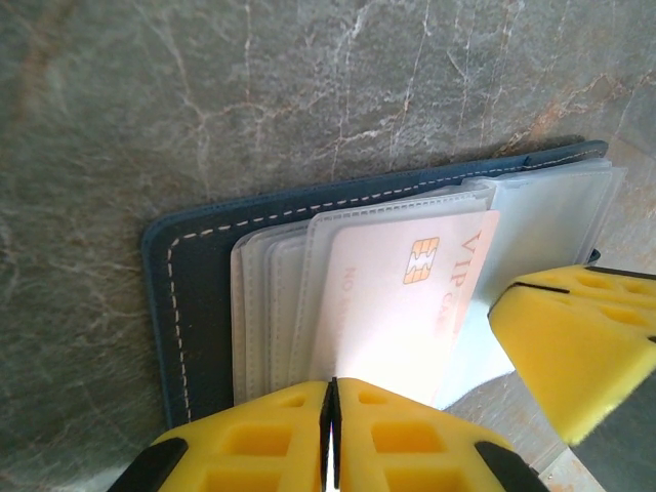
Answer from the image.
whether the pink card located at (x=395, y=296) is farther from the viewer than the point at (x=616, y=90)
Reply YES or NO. NO
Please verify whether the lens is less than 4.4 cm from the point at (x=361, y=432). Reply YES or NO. NO
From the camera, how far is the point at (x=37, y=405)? ~6.3 cm
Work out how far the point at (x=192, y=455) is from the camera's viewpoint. ~5.9 cm
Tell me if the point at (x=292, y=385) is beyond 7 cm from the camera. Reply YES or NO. YES
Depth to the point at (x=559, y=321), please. ~10.7 cm
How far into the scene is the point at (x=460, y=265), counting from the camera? ~10.5 cm
